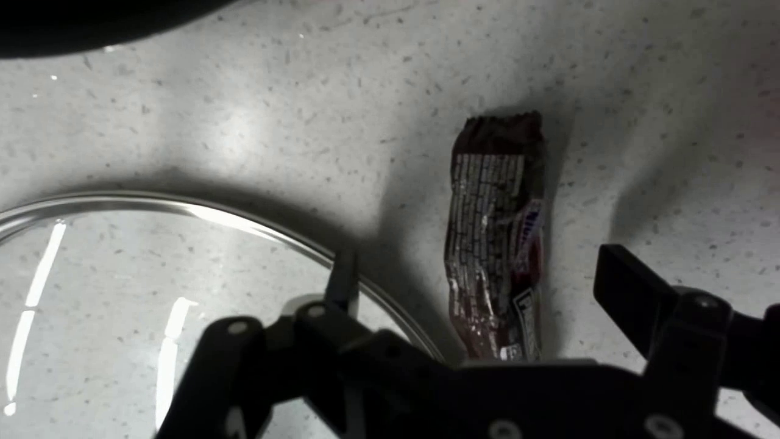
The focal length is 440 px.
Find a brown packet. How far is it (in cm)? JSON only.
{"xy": [494, 258], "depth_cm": 14.6}
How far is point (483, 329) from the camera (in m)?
0.155
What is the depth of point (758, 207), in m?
0.168
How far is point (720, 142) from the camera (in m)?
0.160
